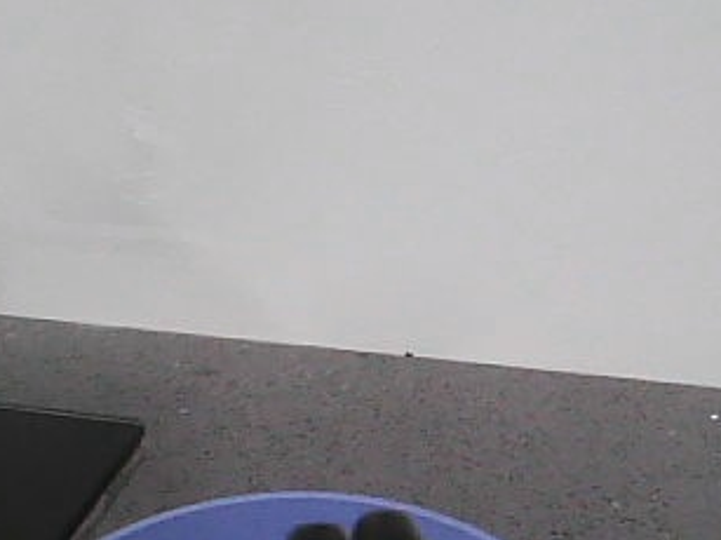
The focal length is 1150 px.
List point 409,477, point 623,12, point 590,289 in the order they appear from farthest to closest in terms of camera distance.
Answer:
point 590,289 > point 623,12 > point 409,477

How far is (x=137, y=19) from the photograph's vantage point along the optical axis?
0.546 metres

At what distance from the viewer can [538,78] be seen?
1.751 ft

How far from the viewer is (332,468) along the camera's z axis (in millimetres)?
483

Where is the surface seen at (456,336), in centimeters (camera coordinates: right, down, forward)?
(4.9, 3.4, 58.7)

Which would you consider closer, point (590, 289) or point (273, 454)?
point (273, 454)

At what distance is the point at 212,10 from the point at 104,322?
0.581ft

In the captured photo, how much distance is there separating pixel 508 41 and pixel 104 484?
265 mm

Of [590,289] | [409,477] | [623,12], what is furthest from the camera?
[590,289]

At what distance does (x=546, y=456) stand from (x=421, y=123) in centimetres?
16.8

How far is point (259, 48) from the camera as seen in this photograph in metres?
0.545

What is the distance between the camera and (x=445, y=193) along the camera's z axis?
0.560 meters

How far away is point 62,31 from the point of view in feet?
1.813

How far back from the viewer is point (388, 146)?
0.554 metres

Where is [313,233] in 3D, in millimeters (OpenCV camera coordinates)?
(-24, -18, 575)

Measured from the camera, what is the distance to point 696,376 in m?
0.579

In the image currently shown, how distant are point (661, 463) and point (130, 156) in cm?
29.1

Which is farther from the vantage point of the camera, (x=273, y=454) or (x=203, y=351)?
(x=203, y=351)

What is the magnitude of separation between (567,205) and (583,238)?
1.9 centimetres

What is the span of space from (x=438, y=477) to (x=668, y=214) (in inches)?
6.91

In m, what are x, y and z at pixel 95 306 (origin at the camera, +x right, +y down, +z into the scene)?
(-0.140, 0.019, 0.606)

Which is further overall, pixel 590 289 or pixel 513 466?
pixel 590 289

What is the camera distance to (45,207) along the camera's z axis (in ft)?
1.928
